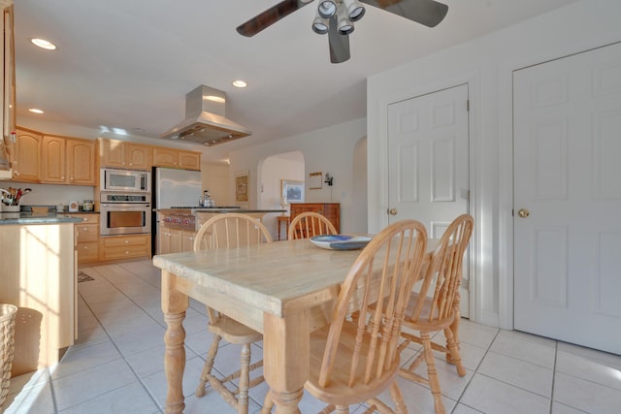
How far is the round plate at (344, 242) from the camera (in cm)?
136.0
